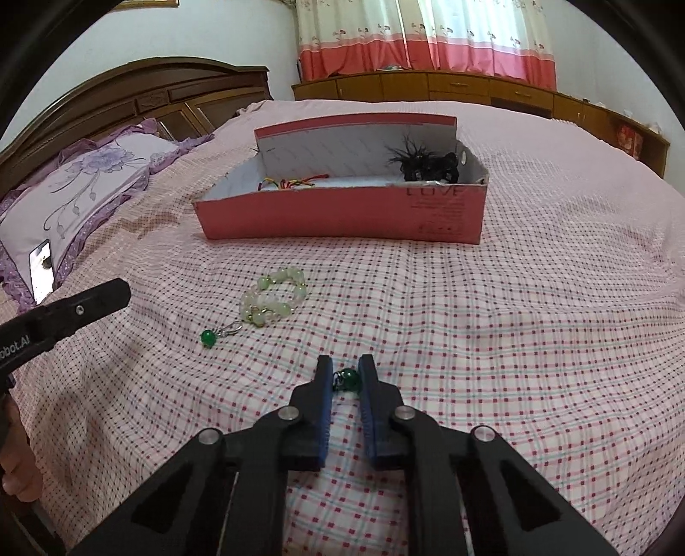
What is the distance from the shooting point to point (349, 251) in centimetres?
19.5

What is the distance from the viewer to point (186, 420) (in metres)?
0.103

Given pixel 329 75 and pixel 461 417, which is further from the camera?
pixel 329 75

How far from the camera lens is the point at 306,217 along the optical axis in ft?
0.679

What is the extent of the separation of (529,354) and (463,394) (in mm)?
44

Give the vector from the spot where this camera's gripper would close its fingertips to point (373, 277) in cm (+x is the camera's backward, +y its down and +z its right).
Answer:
(-3.6, -4.9, 1.8)

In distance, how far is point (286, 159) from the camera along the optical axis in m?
0.332

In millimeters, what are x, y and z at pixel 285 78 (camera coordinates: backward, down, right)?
(-1633, -1881, -500)

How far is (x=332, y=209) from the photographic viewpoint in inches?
7.72

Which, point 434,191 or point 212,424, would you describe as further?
point 434,191

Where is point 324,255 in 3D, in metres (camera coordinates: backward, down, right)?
(-0.192, -0.031, -0.014)

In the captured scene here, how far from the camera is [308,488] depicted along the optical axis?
7.8cm

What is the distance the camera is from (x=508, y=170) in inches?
11.20

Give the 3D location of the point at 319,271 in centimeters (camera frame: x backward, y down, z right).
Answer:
(-17.6, -1.7, -1.6)

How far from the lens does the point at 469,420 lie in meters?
0.092

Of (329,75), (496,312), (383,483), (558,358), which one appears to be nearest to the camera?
(383,483)

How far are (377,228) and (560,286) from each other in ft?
0.480

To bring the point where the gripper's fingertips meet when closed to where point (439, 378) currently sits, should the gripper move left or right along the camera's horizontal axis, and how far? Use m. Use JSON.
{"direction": "right", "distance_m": 0.043}

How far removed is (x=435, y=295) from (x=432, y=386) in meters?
0.059

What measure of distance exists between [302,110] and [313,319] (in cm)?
115.3

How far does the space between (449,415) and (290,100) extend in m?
2.474

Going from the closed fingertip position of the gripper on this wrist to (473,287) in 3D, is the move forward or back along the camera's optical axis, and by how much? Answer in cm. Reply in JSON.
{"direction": "forward", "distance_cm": 1.9}

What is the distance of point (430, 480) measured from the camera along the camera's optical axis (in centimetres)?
5.0

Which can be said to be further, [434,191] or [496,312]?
[434,191]

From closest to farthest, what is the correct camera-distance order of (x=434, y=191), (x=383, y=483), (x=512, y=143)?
1. (x=383, y=483)
2. (x=434, y=191)
3. (x=512, y=143)

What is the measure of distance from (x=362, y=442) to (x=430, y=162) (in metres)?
0.260

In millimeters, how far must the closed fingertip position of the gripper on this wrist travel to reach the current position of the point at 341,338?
16
